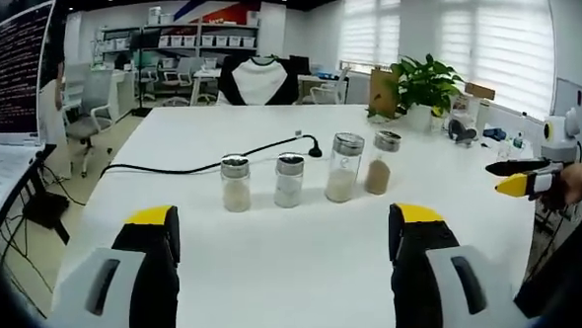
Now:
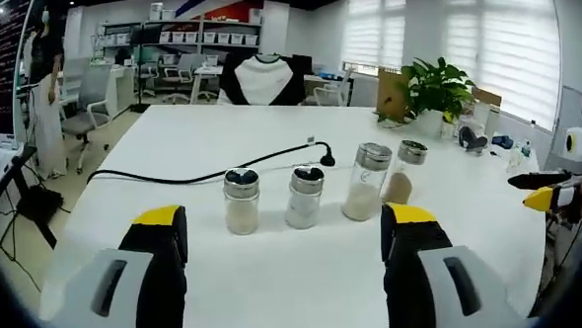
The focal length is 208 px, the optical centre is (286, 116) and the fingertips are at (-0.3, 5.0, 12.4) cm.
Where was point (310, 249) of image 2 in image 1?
[294, 224]
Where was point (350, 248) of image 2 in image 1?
[332, 226]
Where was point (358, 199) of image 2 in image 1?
[337, 182]
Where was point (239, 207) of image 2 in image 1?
[233, 188]
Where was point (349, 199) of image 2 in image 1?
[329, 182]
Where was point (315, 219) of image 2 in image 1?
[299, 199]
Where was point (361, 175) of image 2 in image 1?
[340, 162]
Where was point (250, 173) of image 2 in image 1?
[243, 158]
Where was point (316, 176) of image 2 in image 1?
[297, 160]
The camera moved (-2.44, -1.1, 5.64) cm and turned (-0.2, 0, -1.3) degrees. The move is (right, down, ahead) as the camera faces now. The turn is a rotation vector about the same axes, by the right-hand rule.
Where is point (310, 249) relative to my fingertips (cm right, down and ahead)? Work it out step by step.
Match in image 1: (294, 224)
Lens distortion: too large to triangulate
Depth: about 23.7 cm
Right of the camera: about 3.2 cm
Down from the camera: about 17.9 cm
From the fingertips = (right, down, depth) - fingertips = (3.2, 17.9, 23.7) - (-0.3, 5.0, 12.4) = (3.5, 12.9, 11.3) cm
Would the fingertips close on that exact spot? no
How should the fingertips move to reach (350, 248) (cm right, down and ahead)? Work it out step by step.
Match in image 1: (332, 226)
Lens distortion: too large to triangulate
Depth: about 23.9 cm
Right of the camera: about 9.1 cm
Down from the camera: about 18.5 cm
From the fingertips = (right, down, depth) - fingertips = (9.1, 18.5, 23.9) - (-0.3, 5.0, 12.4) = (9.4, 13.5, 11.5) cm
Would the fingertips close on that exact spot? no
